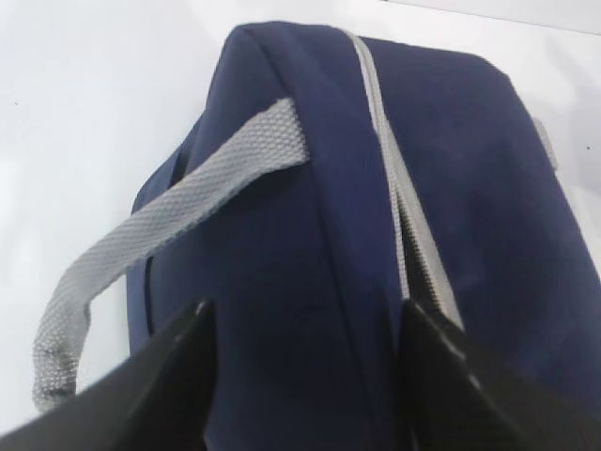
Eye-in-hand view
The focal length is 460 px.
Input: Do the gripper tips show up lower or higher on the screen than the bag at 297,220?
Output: lower
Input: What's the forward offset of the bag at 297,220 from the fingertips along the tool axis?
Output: 0.9 centimetres
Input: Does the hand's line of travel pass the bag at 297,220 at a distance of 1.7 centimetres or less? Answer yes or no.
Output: no
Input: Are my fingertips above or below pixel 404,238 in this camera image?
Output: below
